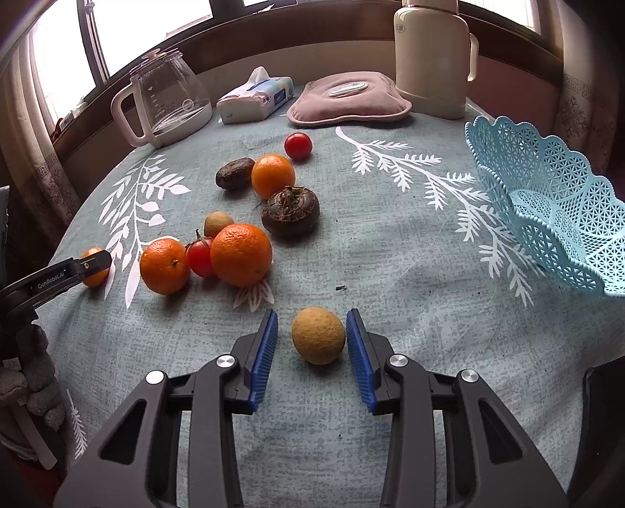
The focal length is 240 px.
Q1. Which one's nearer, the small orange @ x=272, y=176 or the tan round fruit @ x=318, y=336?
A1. The tan round fruit is nearer.

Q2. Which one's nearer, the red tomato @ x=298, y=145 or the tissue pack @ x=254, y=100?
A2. The red tomato is nearer.

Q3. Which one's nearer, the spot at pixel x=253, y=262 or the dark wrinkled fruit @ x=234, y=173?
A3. The spot at pixel x=253, y=262 is nearer.

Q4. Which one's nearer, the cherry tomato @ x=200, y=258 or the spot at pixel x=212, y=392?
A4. The spot at pixel x=212, y=392 is nearer.

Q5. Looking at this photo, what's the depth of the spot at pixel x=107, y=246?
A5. 21.3 cm.

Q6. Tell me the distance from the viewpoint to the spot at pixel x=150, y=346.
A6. 13.0 cm, roughly.

